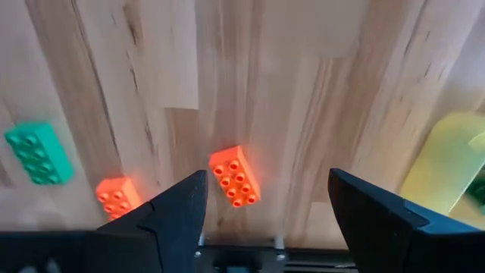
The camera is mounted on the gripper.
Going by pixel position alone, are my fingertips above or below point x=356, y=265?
above
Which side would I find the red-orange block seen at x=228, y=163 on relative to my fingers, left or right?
left
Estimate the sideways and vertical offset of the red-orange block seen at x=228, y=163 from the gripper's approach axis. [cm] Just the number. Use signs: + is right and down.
(-2.9, 5.2)
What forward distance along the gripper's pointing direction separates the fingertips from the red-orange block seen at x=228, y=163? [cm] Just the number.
11.9
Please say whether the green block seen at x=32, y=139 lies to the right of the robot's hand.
no
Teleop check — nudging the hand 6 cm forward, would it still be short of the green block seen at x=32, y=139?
yes
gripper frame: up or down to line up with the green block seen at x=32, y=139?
down
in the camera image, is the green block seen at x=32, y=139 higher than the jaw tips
yes
